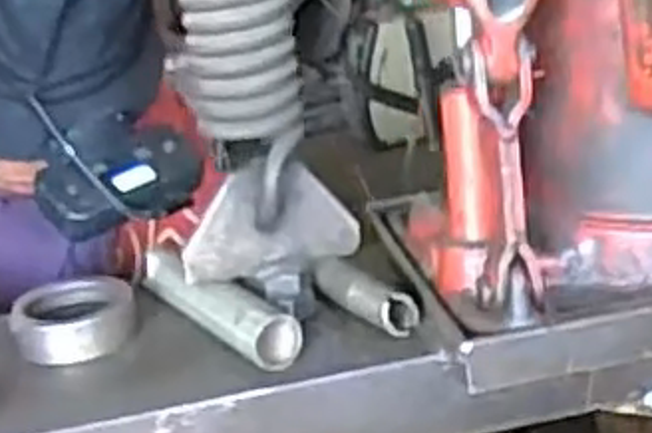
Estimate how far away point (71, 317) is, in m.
0.58
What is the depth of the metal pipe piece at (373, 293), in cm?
57.8
